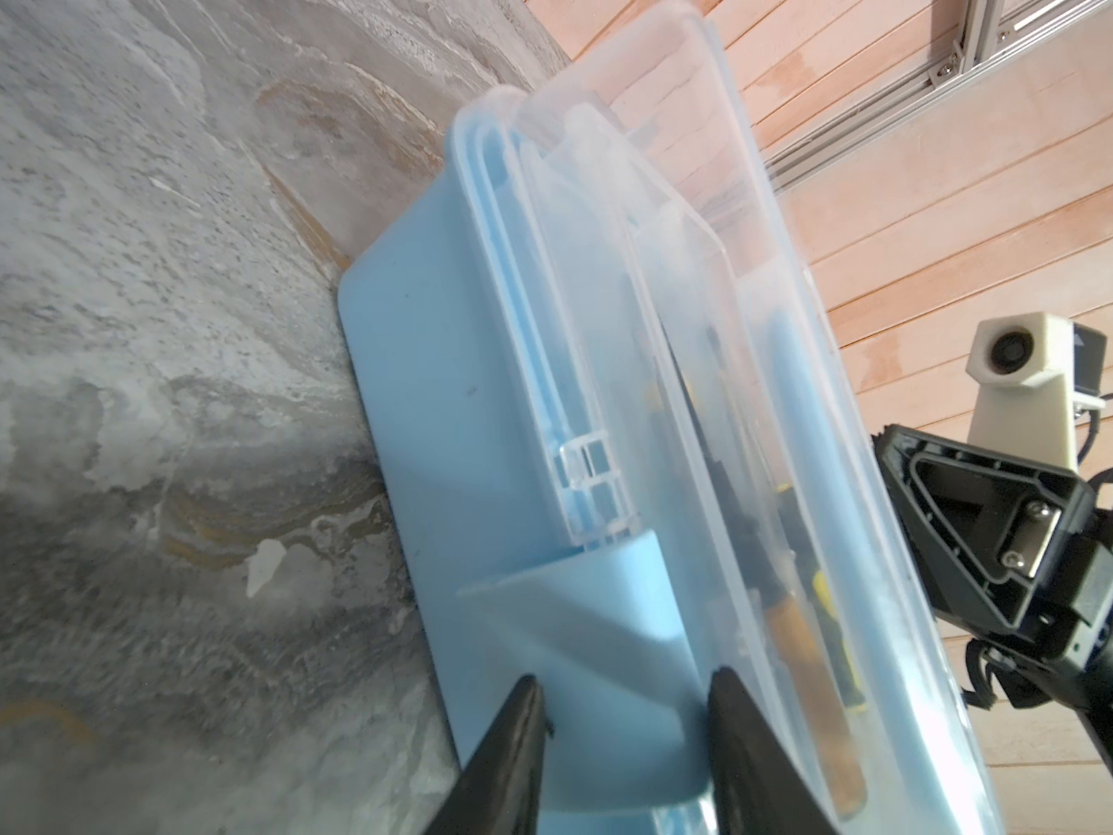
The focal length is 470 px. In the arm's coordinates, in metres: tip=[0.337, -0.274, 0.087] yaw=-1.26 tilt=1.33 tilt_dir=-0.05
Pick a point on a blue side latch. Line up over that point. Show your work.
Blue side latch: pixel (606, 635)
Spot straight below the gripper: (621, 702)
Offset right in the picture ~ -0.014 m
Offset up in the picture ~ 0.008 m
Picture right, in the arm's axes = (cos(yaw), sin(yaw)) = (cos(-1.26), sin(-1.26)) = (0.306, -0.952)
Picture up, in the arm's axes = (-sin(yaw), cos(yaw)) = (0.952, 0.306)
Move = offset right * picture right + offset up * picture up = -0.014 * (0.306, -0.952) + 0.008 * (0.952, 0.306) = (0.003, 0.016) m
New position = tip + move = (0.337, -0.274) + (0.003, 0.016) = (0.340, -0.258) m
Length of the move = sqrt(0.003**2 + 0.016**2) = 0.016 m
Lined up before moving (within 0.02 m)? 0.016 < 0.02, so yes
